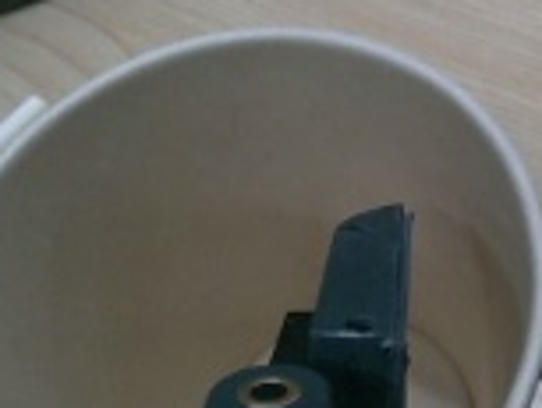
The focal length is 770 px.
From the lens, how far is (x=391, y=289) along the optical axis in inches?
3.15

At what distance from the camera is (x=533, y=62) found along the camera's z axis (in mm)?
196

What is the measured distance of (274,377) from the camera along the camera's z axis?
0.236ft

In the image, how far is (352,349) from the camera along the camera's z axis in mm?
72

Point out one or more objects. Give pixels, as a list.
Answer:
- brown paper cup [232,328]

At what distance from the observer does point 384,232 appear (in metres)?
0.09

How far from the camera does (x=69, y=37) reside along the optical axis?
246mm

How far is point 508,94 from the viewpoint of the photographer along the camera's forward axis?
0.19m
